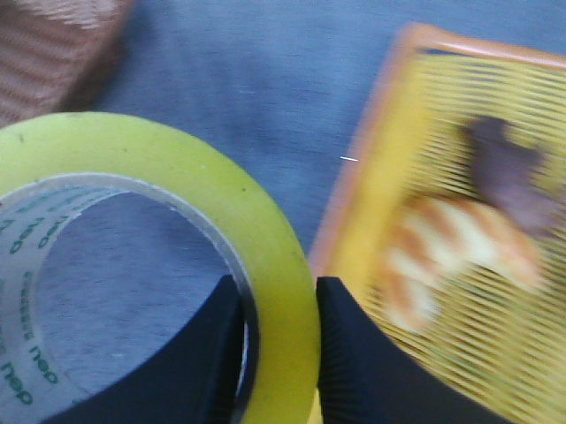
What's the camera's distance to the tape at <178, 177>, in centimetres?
9.4
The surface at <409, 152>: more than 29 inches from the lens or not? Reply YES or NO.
NO
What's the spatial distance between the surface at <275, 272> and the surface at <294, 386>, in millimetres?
24
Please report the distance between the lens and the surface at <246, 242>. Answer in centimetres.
9.6
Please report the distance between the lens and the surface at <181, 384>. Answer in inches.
2.6
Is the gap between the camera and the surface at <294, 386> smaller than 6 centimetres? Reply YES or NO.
NO
